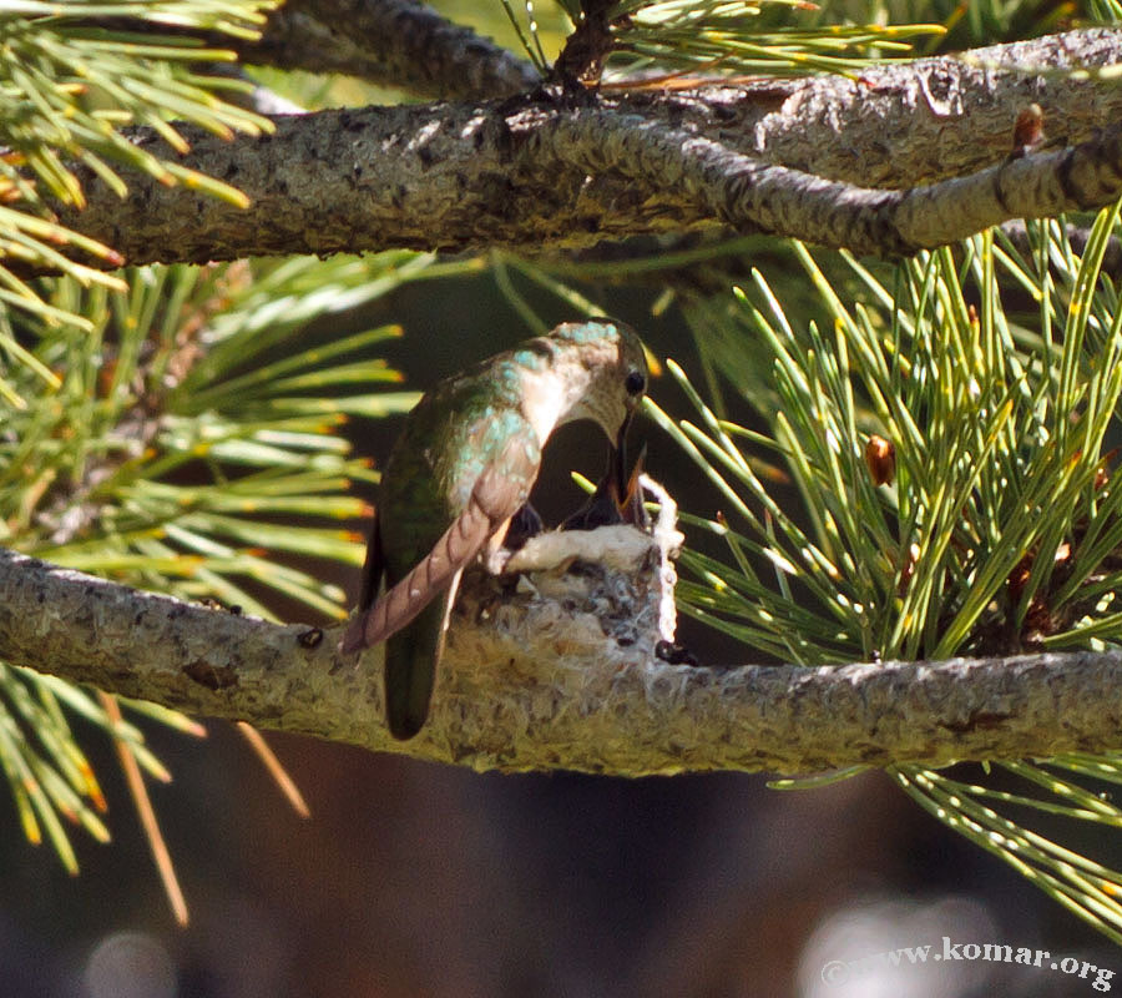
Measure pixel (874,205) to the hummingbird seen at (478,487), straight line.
12.0 cm
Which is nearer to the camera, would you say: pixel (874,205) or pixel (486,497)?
pixel (874,205)
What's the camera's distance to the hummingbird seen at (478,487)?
34.1 cm
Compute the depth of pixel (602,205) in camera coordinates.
30.2 cm
